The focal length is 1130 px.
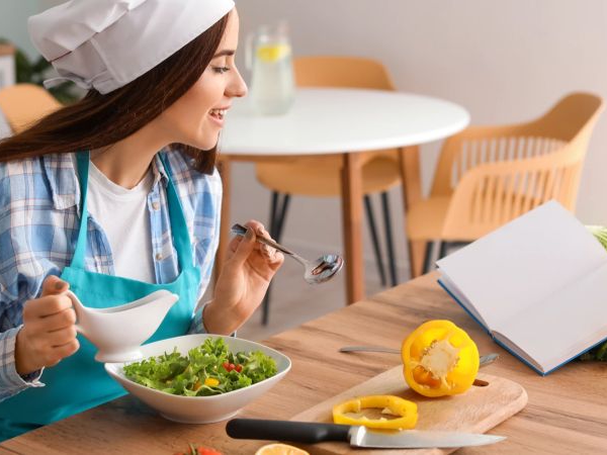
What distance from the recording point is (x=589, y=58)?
12.8 feet

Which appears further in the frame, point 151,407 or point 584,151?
point 584,151

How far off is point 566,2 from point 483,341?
2536 millimetres

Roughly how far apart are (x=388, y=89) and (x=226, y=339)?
2873 millimetres

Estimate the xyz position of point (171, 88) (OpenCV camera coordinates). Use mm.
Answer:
(-188, -198, 1597)

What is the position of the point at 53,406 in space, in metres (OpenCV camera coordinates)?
(-0.36, 0.26, 1.60)

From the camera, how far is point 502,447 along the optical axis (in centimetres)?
128

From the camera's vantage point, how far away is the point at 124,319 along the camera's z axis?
1.32 m

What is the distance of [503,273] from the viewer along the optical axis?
168 centimetres

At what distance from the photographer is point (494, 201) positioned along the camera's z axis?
131 inches

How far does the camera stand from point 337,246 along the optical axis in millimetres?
4780

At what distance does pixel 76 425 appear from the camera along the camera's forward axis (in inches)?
52.1

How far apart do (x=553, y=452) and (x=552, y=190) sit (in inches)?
81.6

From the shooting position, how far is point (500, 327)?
5.29ft

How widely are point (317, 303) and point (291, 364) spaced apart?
278 centimetres

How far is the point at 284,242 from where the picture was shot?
494cm

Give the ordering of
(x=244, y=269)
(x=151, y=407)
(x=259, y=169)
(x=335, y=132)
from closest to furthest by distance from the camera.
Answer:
1. (x=151, y=407)
2. (x=244, y=269)
3. (x=335, y=132)
4. (x=259, y=169)

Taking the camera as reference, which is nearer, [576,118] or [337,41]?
[576,118]

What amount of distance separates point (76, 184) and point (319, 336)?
1.36 feet

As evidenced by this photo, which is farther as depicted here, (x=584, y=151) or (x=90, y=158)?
(x=584, y=151)

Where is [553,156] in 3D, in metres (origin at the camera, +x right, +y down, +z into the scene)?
(0.70, -0.20, 3.21)

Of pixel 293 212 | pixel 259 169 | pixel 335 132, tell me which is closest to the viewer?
pixel 335 132

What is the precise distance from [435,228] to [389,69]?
47.7 inches
